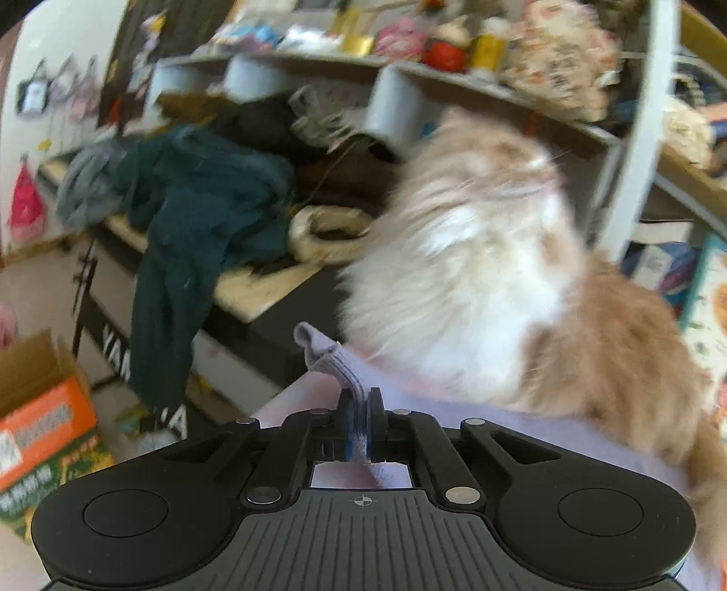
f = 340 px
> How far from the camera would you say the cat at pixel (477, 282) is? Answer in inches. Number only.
8.4
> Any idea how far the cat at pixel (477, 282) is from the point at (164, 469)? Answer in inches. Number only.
7.9
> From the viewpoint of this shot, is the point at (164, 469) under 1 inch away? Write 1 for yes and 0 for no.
0
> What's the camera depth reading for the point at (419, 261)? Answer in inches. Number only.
8.7
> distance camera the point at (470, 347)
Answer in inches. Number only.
8.9
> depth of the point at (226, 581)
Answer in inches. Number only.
1.4
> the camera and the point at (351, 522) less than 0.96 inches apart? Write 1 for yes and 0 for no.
0
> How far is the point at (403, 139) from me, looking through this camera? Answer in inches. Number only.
25.2
